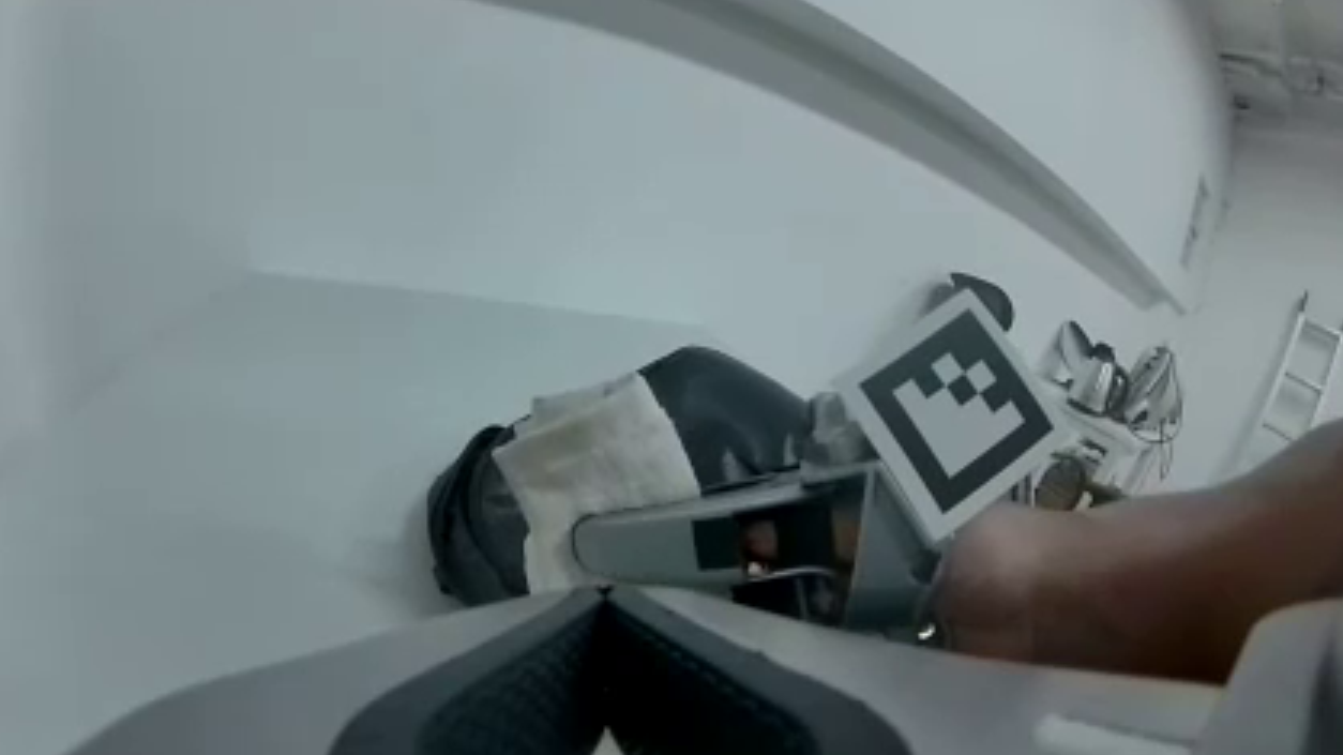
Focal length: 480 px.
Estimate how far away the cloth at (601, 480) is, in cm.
22.2
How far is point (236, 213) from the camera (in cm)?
77.7
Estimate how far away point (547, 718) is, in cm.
8.2
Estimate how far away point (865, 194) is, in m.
1.160
